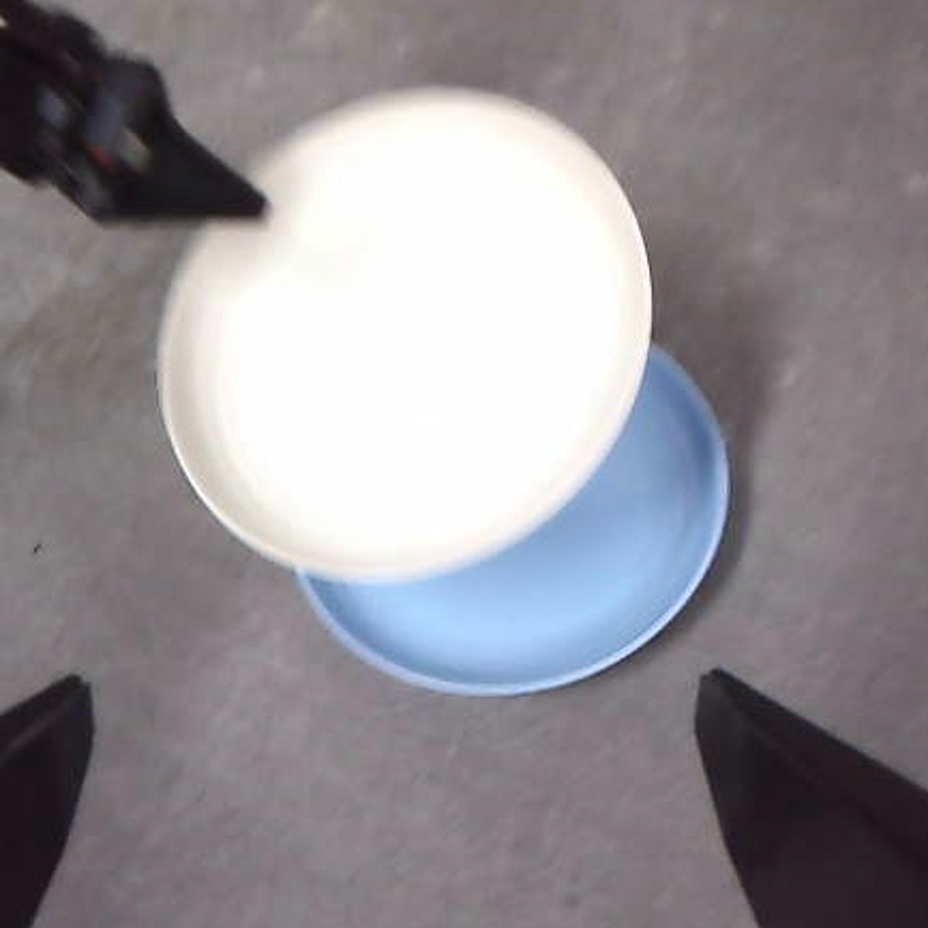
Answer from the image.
Query: Please tell me the depth of the blue plate at pixel (545, 614) as seen from the camera. Measure in cm. Leave out the unit.
Result: 42.5
Query: How far should I advance the hand so its fingertips are level with the white plate at pixel (403, 358) in cm? Leave out the unit.
Result: 27.8
Query: Is the gripper's aim off the white plate at pixel (403, 358) by no more than 4 centimeters?
Result: yes
Query: State the lateral offset of the blue plate at pixel (545, 614) with respect to the gripper tips. Measure in cm.
Result: 6.6 right
